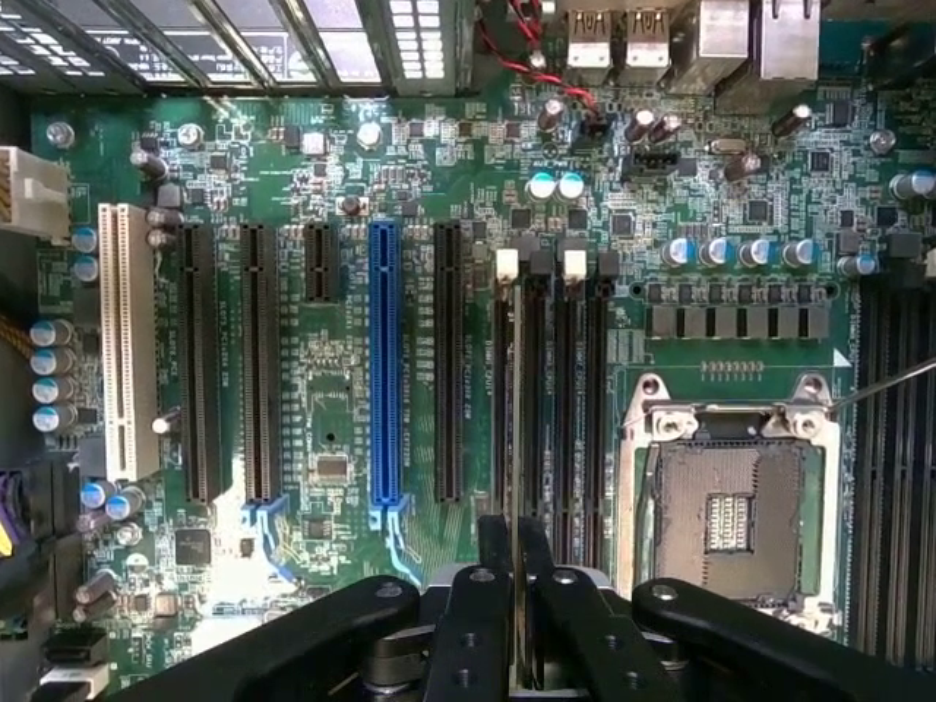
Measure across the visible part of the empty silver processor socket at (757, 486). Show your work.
Physical size ≈ 7.6 cm
Endpoints: (619, 483), (838, 488)
Size in pixels = sqrt((838 - 619)^2 + (488 - 483)^2) = 219 px
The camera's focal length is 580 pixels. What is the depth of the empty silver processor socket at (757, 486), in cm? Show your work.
Depth = focal length * physical size / size in pixels = 580 * 7.6 / 219 = 20.1 cm
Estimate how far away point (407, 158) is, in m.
0.19
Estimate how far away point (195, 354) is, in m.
0.18
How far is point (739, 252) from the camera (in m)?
0.19
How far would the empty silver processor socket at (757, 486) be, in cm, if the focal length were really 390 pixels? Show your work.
Depth = focal length * physical size / size in pixels = 390 * 7.6 / 219 = 13.5 cm
